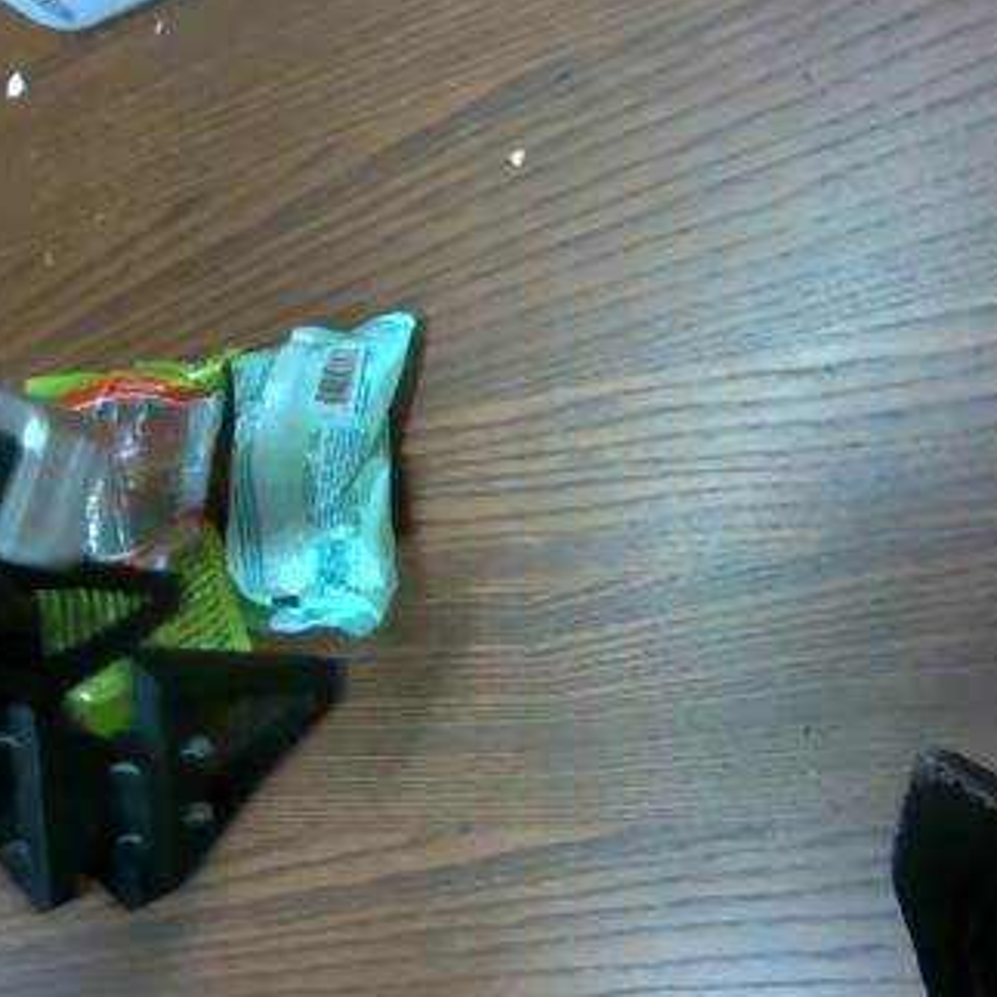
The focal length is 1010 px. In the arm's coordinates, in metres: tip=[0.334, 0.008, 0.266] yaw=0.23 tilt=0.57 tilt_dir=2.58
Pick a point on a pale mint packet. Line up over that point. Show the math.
Pale mint packet: pixel (313, 550)
Going straight down, the gripper lands at: (750, 514)
Error right in the picture ≈ -0.154 m
Error up in the picture ≈ -0.016 m
Picture right, in the arm's axes = (cos(yaw), sin(yaw)) = (cos(0.23), sin(0.23)) = (0.974, 0.228)
Picture up, in the arm's axes = (-sin(yaw), cos(yaw)) = (-0.228, 0.974)
Move = error right · picture right + error up · picture up = -0.154 · (0.974, 0.228) + (-0.016) · (-0.228, 0.974) = (-0.146, -0.051) m
New position = tip + move = (0.334, 0.008) + (-0.146, -0.051) = (0.188, -0.043) m
Distance to move = √((-0.146)² + (-0.051)²) = 0.155 m
Already lined up (within 0.02 m)? 0.155 ≥ 0.02, so no
